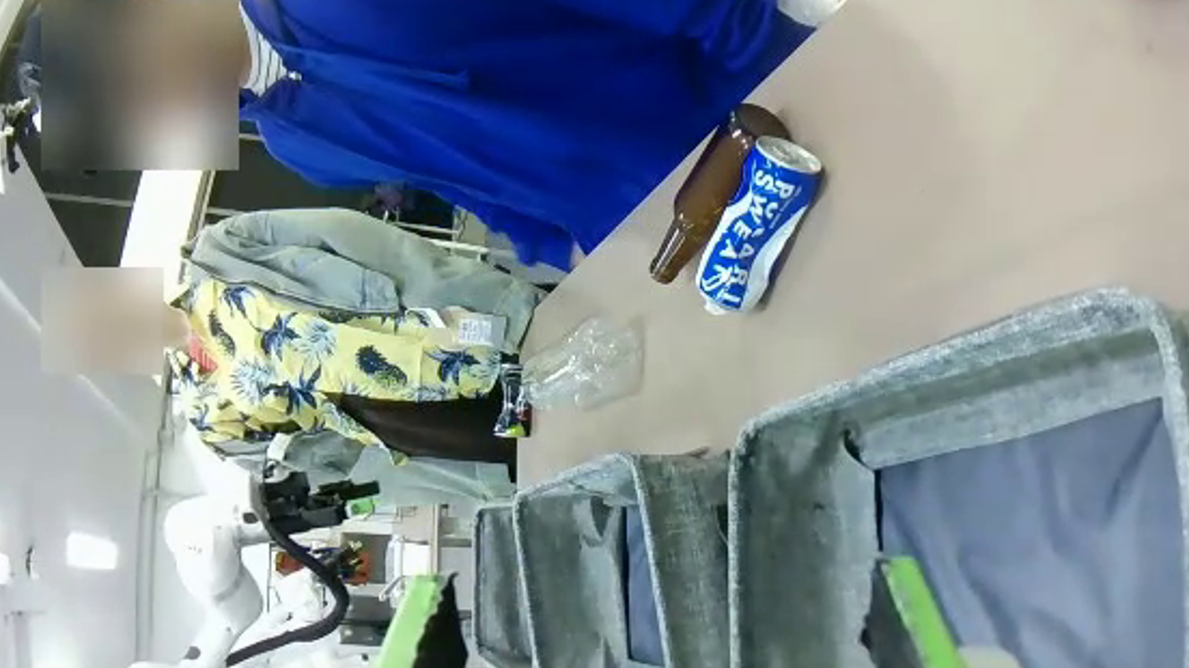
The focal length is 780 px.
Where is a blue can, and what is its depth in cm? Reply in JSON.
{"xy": [780, 182], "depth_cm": 53.3}
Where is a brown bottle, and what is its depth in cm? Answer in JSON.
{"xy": [714, 182], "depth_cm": 60.7}
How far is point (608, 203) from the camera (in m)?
0.924
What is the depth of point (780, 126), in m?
0.578
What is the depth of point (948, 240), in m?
0.428
